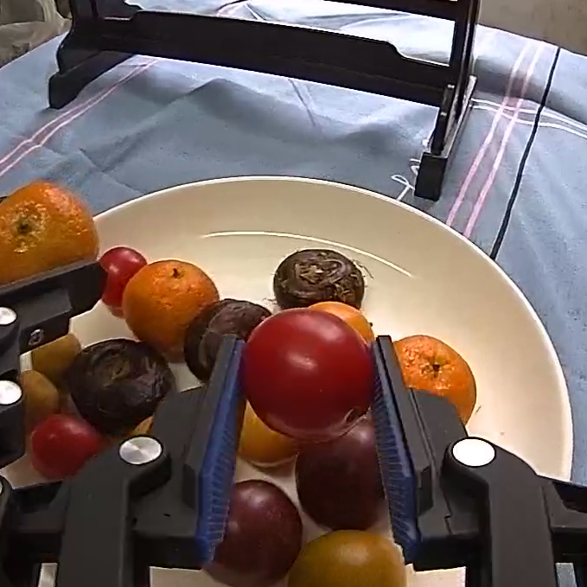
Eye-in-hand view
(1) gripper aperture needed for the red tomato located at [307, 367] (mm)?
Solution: About 28 millimetres
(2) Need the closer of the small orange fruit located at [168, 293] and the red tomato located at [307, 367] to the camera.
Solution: The red tomato
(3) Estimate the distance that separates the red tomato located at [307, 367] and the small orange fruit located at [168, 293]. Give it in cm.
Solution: About 12.6 centimetres
